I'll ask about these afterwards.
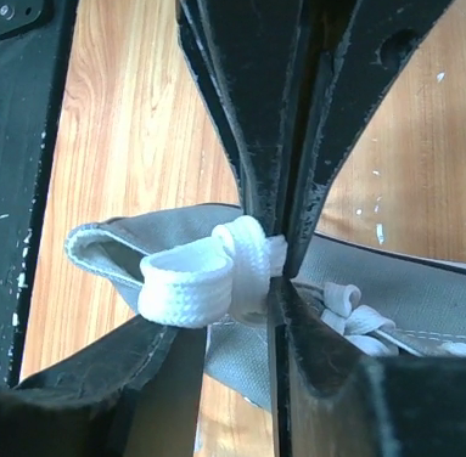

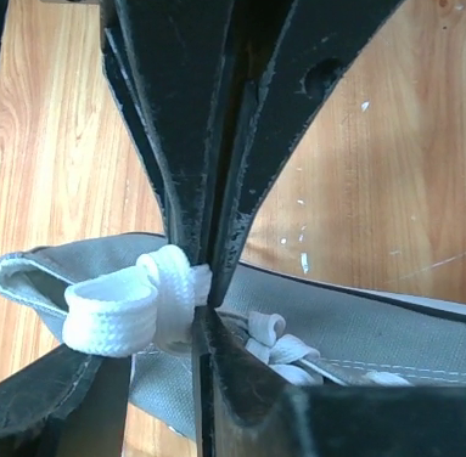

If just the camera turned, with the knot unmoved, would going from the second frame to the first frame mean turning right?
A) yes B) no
B
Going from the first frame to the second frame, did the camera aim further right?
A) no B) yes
B
